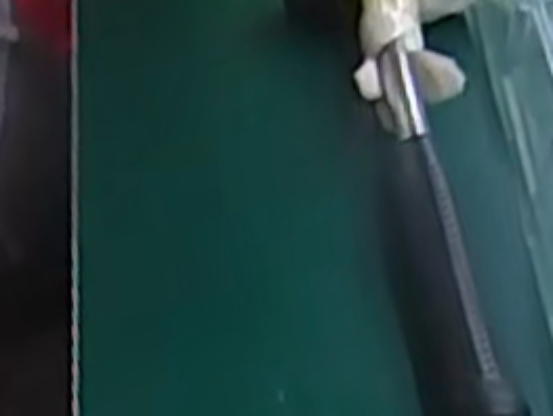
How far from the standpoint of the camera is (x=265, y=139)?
57.6 cm

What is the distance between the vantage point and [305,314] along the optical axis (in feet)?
1.582

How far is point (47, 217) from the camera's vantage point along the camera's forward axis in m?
0.650

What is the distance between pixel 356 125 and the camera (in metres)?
0.547

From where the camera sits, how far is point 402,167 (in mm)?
508

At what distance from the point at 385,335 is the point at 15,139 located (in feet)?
0.894

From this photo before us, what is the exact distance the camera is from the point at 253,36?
0.620 metres

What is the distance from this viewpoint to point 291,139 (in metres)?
0.569

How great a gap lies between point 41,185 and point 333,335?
23.4cm

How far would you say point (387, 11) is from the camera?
0.559m

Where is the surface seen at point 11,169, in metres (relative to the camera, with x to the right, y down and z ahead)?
(-0.117, -0.017, 0.653)

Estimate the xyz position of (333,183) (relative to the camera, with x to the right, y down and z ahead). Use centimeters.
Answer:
(2.1, -0.9, 53.7)

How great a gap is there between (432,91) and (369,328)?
0.121 metres

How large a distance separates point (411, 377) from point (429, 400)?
1.4 cm

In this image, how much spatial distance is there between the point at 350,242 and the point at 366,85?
73 mm

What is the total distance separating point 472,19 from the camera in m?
0.589

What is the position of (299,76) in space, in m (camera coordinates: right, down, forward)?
(0.009, -0.052, 0.588)
